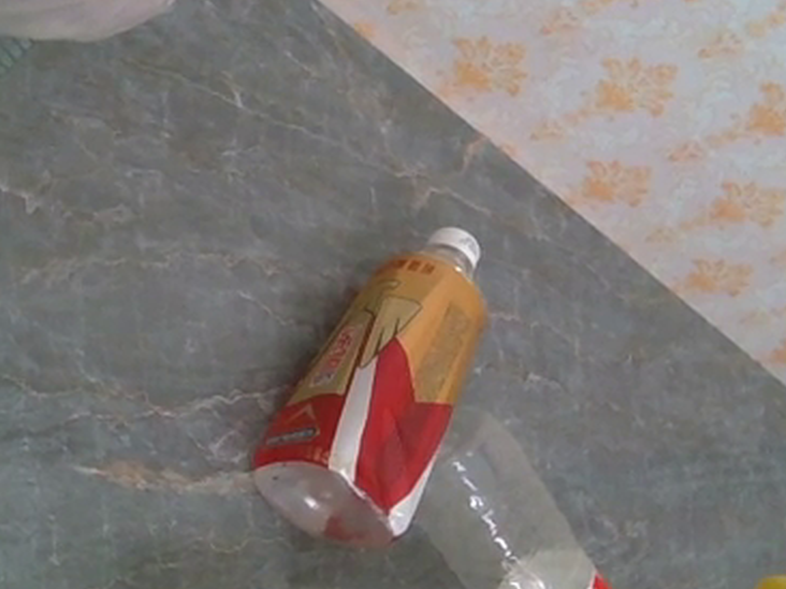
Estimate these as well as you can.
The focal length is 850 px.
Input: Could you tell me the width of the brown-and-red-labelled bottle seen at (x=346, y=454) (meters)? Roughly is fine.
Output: 0.07
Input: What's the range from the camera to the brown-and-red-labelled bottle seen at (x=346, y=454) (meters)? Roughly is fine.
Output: 0.35
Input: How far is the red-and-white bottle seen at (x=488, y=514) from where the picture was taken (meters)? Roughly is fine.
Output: 0.42
